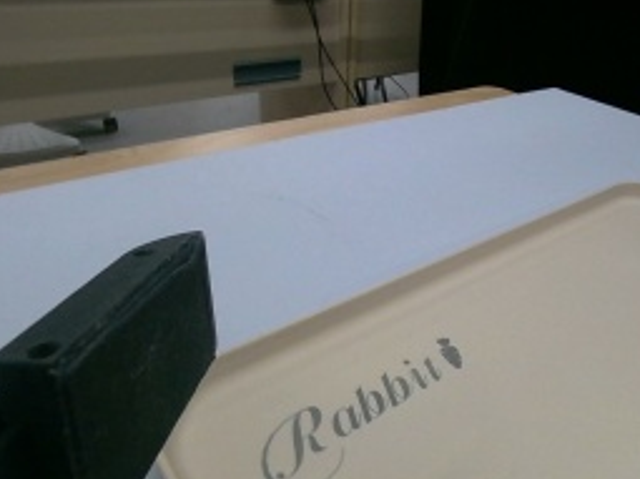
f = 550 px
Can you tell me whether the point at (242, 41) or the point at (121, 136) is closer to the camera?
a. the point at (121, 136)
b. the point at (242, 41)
b. the point at (242, 41)
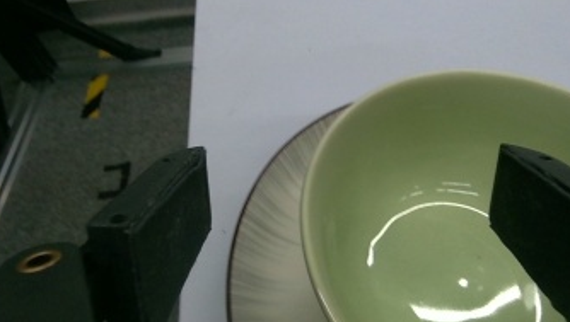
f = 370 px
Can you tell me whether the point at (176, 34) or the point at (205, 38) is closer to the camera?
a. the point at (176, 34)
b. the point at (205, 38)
b. the point at (205, 38)
